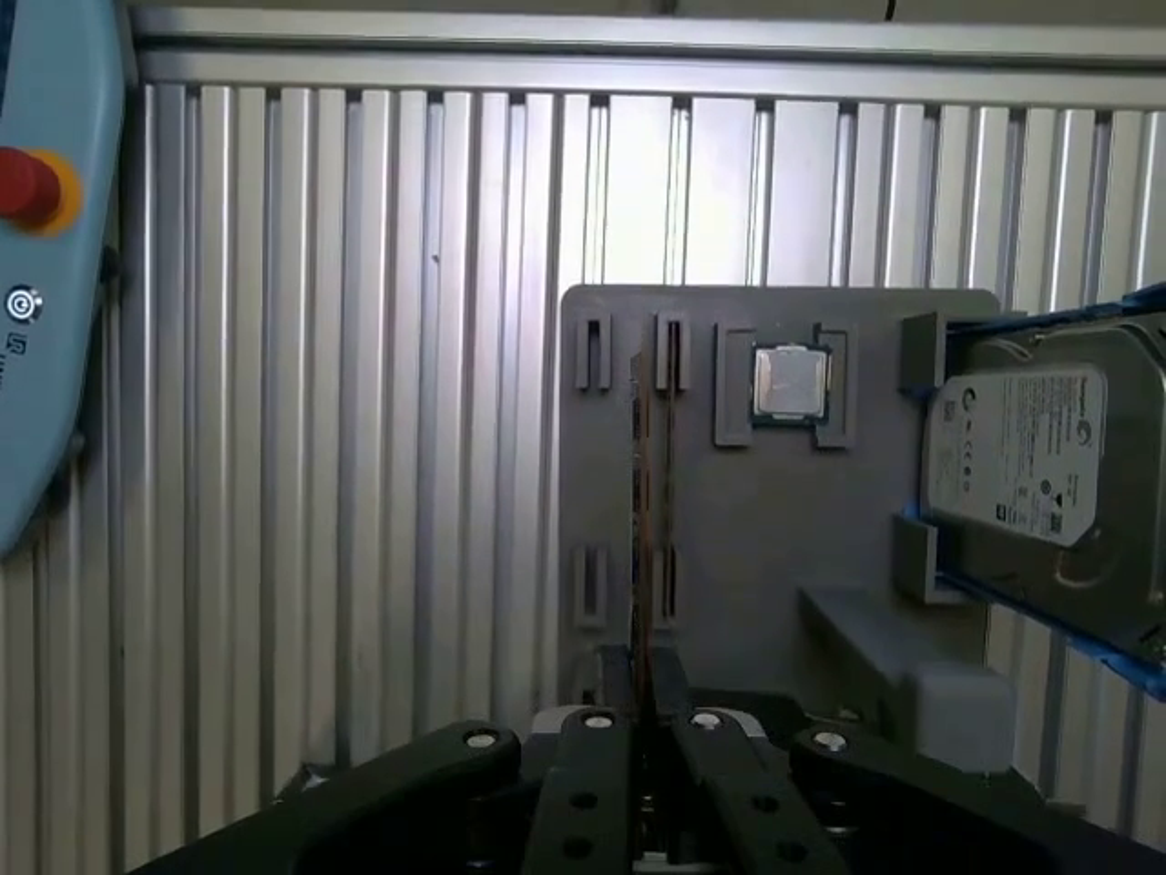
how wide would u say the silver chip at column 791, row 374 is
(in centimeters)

The real-world width of the silver chip at column 791, row 374 is close to 3.2cm.

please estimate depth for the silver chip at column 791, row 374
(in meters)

The range from the camera to the silver chip at column 791, row 374 is 0.327m.

